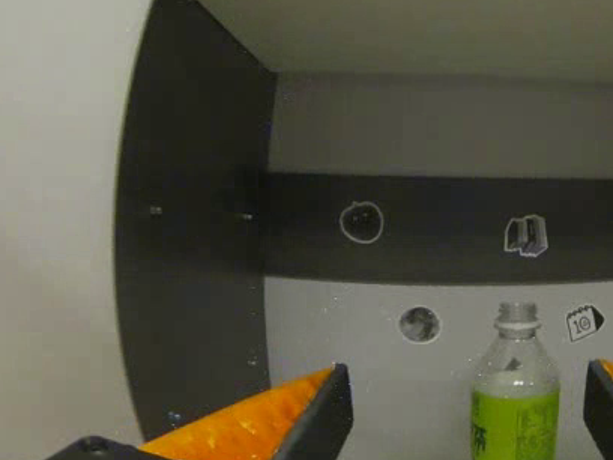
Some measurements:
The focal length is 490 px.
* **the spot at 102,5 distance from viewpoint (inches):** 7.2
* **lens-to-spot at 422,409 distance (inches):** 17.3
* **more remote of the spot at 129,457 and the spot at 293,184:** spot at 293,184
* **depth to the spot at 202,358 (inches):** 13.3
* **depth to the spot at 609,172 (inches):** 15.1
* **camera range to the spot at 567,145 (inches):** 15.5
